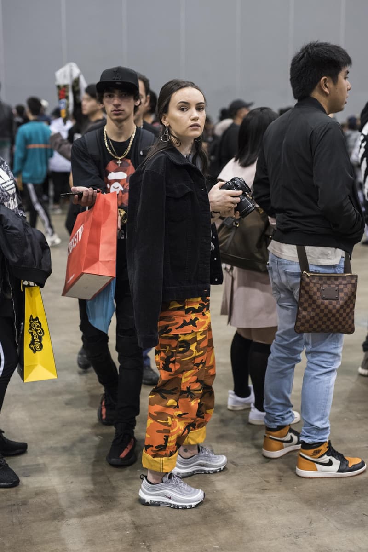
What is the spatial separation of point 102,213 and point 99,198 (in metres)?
0.07

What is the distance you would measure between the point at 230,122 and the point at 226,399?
176 inches

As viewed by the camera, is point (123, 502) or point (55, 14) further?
point (55, 14)

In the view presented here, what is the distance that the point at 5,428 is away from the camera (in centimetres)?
320

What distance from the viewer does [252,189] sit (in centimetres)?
298

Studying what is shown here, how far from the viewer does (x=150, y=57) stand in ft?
44.3

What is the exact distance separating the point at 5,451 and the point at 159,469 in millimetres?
837

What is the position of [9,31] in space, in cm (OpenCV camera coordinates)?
(-340, -478, 1297)

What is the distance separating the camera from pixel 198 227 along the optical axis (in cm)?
237

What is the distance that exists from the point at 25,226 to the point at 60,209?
330 inches

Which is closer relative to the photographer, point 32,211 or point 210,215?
point 210,215

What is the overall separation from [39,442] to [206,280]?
1.24m

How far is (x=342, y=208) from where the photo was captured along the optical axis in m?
2.41

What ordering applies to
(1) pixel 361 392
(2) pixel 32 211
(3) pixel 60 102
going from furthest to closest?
(2) pixel 32 211, (3) pixel 60 102, (1) pixel 361 392

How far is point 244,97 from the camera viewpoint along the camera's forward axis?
1402 centimetres

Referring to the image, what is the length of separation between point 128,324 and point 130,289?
0.32 m

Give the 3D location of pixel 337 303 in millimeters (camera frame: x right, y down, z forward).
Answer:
(589, 107, 2543)

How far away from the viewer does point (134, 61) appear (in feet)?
44.1

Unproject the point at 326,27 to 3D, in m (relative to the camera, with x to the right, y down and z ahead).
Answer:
(2.96, -5.16, 13.81)

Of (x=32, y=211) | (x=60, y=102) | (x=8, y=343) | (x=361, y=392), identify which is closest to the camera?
(x=8, y=343)

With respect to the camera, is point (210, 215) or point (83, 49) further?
point (83, 49)

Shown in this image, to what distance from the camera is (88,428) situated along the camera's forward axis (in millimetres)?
3230

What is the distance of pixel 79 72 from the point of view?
498cm
